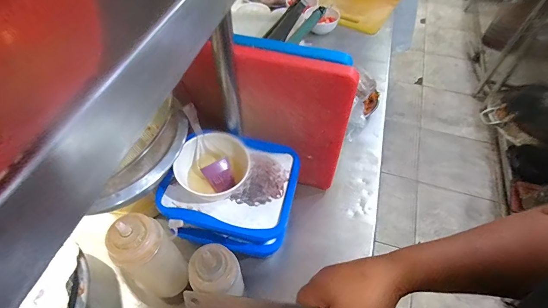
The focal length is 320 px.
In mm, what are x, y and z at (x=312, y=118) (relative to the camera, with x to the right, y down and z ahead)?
(62, -58, 512)

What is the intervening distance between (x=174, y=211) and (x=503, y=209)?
1.71 m

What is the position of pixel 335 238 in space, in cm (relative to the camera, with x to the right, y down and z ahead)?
(11.9, 16.5, 61.6)

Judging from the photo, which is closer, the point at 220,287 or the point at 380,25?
the point at 220,287

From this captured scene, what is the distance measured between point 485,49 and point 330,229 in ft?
7.60

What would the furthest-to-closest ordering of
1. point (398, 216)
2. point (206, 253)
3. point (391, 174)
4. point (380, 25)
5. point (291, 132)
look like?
point (391, 174), point (398, 216), point (380, 25), point (291, 132), point (206, 253)

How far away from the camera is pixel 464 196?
157.1 cm

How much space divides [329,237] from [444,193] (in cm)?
118.4

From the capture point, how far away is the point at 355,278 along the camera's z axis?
32.6cm

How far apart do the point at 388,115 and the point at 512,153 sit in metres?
0.68

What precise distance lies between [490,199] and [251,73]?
1627 mm

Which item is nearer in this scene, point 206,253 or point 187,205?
point 206,253

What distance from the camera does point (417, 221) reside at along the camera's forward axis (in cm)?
141.4

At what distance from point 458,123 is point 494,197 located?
605 millimetres

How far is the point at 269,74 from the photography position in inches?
18.52

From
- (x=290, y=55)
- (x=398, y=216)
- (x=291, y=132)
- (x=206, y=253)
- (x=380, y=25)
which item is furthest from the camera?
(x=398, y=216)

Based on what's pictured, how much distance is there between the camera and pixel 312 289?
14.21 inches

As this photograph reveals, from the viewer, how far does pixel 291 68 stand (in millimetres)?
449

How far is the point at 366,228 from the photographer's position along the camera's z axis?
0.60m

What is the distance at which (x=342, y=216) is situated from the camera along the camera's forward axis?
0.62 meters

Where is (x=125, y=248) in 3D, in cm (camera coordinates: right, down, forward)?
(-17.0, 10.8, 36.2)

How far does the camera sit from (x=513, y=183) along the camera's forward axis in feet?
4.77

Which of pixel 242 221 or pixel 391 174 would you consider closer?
pixel 242 221
